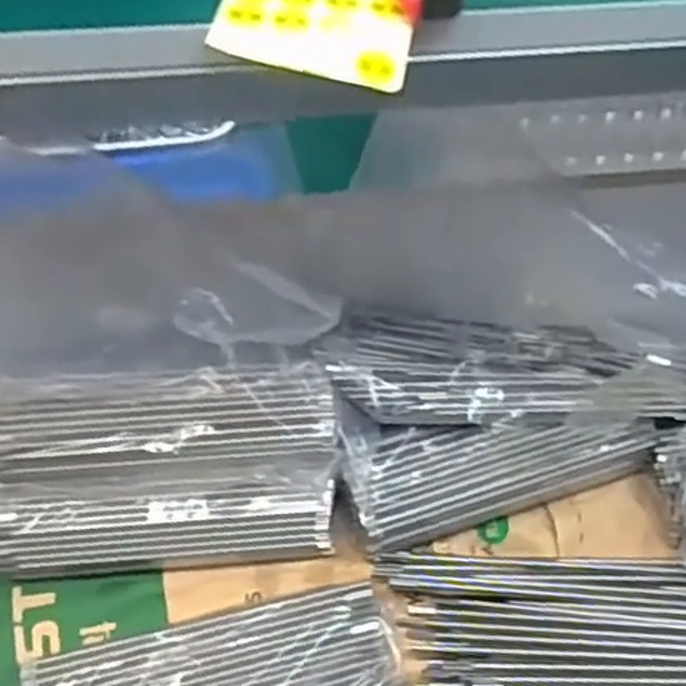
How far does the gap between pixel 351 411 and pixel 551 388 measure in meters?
0.178

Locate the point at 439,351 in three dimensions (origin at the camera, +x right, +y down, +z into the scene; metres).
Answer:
(0.083, 0.011, 0.764)

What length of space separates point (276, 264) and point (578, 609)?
37.6cm

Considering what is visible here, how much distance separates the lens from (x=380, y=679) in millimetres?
656

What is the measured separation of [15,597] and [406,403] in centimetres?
36.9

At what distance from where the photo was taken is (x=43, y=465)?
2.285ft

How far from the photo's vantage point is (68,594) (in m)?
0.723

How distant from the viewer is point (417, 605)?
2.368ft

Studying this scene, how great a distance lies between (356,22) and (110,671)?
0.475 metres

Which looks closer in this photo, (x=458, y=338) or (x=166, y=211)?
(x=166, y=211)

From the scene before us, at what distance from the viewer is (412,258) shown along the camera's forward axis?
70.8 centimetres

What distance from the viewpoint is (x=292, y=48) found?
0.457m

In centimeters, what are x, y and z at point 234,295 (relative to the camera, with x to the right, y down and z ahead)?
(-8.1, -3.2, 68.5)

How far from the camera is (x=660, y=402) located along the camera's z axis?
2.465 ft

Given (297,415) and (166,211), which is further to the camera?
(297,415)

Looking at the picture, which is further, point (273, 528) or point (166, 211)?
point (273, 528)

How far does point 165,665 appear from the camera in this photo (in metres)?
0.637

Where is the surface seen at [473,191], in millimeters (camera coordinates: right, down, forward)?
(96, -105, 673)

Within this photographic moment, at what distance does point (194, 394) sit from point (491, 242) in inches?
10.31

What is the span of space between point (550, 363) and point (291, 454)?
244mm

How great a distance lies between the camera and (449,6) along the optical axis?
1.523 ft
